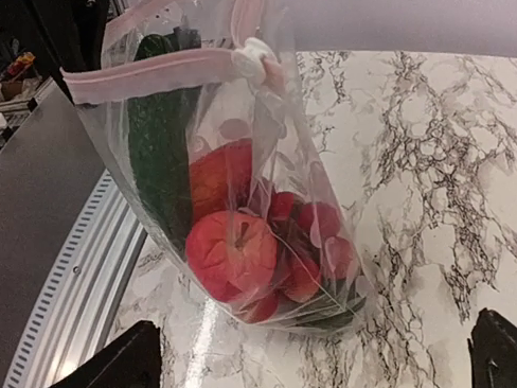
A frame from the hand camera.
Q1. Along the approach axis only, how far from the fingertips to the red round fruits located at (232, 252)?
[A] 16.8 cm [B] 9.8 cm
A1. B

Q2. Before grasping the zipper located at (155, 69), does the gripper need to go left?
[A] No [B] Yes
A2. B

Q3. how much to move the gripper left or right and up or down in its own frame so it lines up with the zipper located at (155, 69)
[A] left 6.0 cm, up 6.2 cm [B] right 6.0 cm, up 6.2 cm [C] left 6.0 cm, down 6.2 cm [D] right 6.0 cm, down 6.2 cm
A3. A

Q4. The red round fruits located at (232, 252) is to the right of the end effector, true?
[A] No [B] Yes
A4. A

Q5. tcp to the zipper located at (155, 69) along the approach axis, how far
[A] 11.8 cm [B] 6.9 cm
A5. B

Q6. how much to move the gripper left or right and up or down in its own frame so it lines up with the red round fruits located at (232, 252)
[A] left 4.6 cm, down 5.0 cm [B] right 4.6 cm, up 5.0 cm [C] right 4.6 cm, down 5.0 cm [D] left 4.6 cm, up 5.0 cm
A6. A

